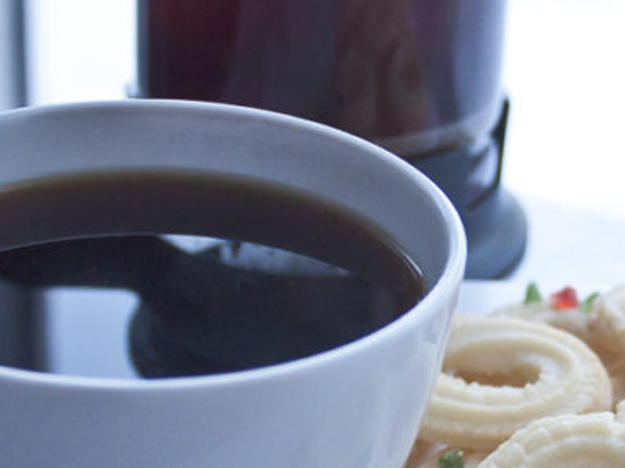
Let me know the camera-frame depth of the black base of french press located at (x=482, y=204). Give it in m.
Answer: The black base of french press located at (x=482, y=204) sits about 0.707 meters away.
